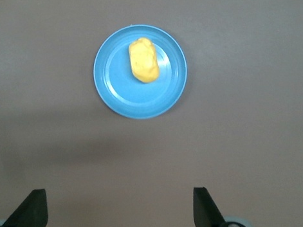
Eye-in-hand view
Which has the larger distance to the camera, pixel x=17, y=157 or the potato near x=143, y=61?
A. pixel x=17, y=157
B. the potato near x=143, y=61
A
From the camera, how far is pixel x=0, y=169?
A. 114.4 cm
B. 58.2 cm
B
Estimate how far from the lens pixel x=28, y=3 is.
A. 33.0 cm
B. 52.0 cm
B
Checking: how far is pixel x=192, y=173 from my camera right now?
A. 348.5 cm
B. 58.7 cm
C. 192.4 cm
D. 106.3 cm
B
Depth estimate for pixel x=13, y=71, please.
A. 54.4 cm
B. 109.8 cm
A
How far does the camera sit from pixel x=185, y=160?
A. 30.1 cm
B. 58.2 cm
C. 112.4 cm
B
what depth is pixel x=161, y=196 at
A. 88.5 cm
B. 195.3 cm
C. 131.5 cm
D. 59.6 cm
D
